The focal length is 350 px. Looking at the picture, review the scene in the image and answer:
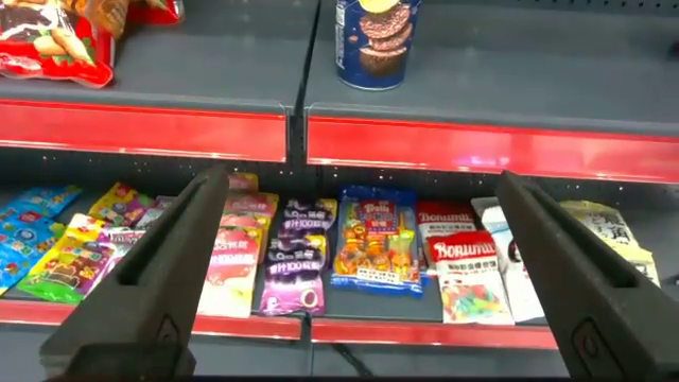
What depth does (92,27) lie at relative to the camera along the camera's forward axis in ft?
1.002

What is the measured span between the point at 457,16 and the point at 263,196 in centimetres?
48.6

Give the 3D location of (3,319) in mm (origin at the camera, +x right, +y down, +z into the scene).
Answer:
(-637, 227, 644)

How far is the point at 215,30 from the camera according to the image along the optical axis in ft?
1.283

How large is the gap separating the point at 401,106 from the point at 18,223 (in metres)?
0.809

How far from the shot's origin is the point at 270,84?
0.311m

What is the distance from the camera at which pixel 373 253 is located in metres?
0.637

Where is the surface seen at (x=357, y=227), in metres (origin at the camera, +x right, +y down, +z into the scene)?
(0.029, 0.057, 0.671)

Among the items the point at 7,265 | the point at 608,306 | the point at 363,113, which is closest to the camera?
the point at 608,306

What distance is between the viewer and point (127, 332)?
65 mm

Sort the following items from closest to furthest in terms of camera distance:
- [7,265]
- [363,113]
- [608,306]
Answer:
[608,306] → [363,113] → [7,265]

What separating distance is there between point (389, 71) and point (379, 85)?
1.5cm

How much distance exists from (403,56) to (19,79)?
33.1 cm

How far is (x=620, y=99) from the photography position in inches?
12.99

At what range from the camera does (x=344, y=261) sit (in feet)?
2.039

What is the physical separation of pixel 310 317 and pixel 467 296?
10.89 inches

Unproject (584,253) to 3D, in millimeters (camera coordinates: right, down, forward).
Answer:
(63, 14, 90)

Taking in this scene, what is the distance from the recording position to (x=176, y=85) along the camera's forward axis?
0.981ft

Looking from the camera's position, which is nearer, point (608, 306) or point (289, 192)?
point (608, 306)

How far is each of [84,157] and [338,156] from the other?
0.759 metres

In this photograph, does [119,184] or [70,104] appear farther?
[119,184]

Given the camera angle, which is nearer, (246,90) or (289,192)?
(246,90)

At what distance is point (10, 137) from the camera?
29.1 centimetres
